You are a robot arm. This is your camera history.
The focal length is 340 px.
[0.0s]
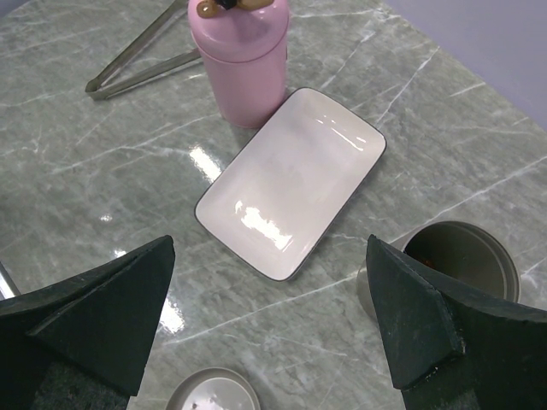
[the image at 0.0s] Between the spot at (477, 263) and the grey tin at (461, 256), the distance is 0.02m.
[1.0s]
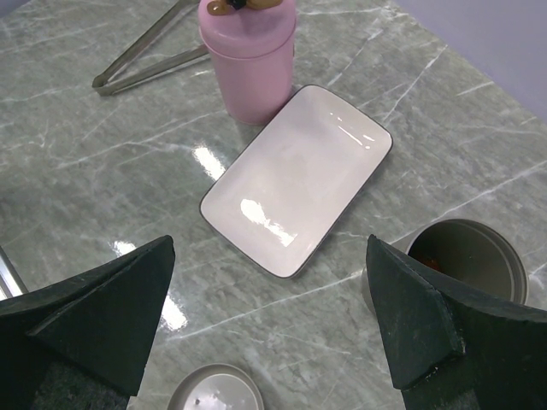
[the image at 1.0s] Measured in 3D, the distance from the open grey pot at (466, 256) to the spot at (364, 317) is 0.14m.
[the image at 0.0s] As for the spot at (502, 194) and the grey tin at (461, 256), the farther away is the spot at (502, 194).
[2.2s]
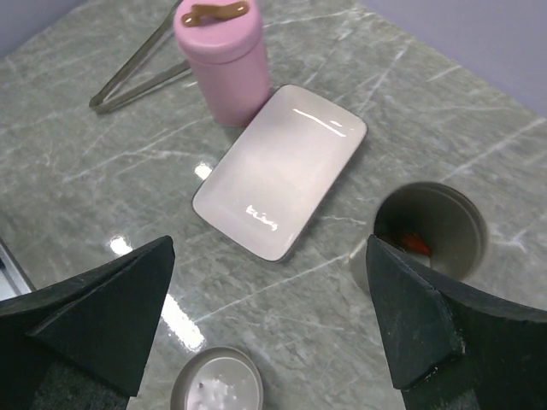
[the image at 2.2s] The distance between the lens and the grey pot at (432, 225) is 0.39m.
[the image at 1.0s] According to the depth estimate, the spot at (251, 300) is 0.43m from the camera.
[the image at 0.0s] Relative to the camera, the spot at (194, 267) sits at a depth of 0.44m.
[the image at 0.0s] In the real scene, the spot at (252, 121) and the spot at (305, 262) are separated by 0.21m, point to point.
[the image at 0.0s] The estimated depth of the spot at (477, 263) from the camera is 0.33m.
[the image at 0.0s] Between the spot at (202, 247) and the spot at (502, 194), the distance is 0.42m.
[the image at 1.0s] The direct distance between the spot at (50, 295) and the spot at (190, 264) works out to 0.37m.
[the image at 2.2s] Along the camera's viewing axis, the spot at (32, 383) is 0.07m out.
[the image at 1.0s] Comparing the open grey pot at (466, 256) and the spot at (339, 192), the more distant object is the spot at (339, 192).
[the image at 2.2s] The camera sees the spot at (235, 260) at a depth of 0.46m.
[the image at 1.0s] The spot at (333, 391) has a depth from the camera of 0.39m.
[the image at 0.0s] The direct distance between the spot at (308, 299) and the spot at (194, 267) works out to 0.15m.
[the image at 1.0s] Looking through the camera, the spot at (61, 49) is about 0.54m away.
